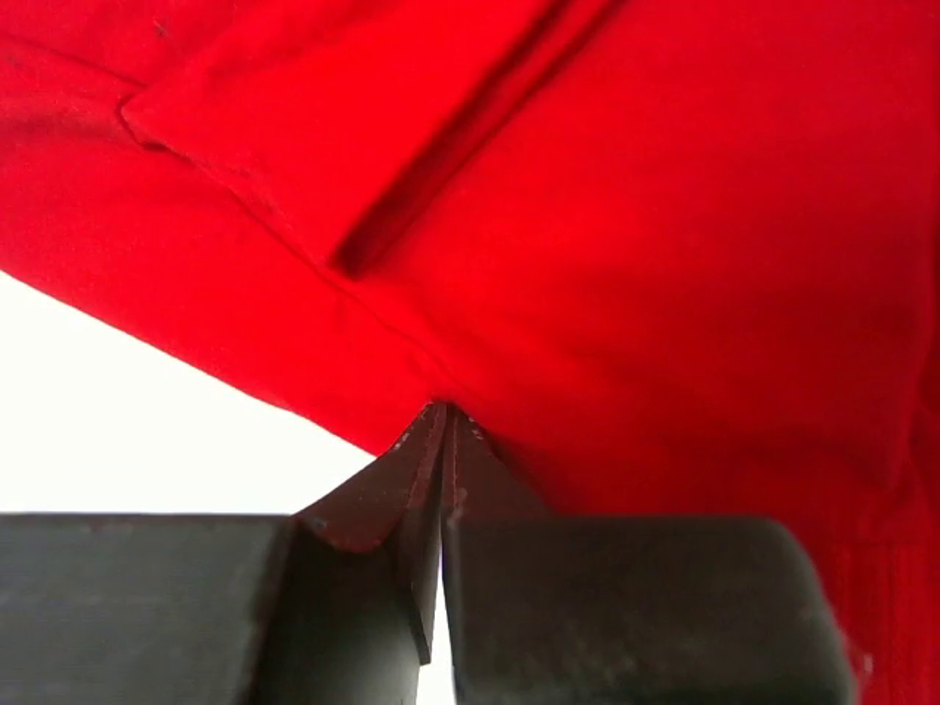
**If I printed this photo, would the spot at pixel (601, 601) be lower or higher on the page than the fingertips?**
Lower.

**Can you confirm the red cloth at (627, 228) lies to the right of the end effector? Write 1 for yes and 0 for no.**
1

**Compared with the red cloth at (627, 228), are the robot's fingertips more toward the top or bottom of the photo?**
Bottom.

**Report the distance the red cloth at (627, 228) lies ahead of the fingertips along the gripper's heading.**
0.010 m.

